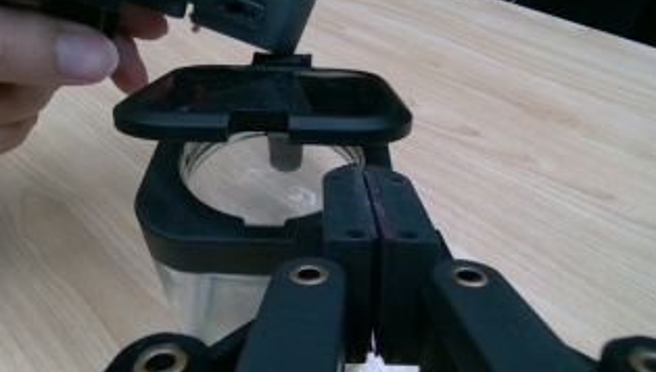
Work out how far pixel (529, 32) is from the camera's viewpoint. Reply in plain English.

The depth of pixel (529, 32) is 16.4 inches.

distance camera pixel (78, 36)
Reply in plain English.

The camera is separated from pixel (78, 36) by 5.3 inches.

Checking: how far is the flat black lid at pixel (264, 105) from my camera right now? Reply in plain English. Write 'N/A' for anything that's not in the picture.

The distance from the camera to the flat black lid at pixel (264, 105) comes out to 5.5 inches.

